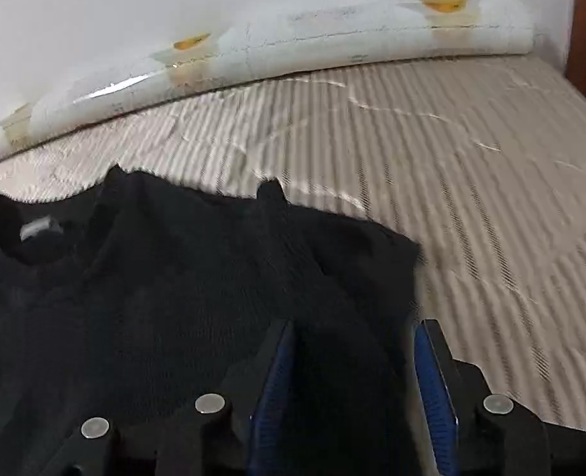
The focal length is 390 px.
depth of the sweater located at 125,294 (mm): 193
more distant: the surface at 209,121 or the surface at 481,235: surface at 209,121
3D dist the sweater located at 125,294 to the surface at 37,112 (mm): 341
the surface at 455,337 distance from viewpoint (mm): 157
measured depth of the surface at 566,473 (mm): 56
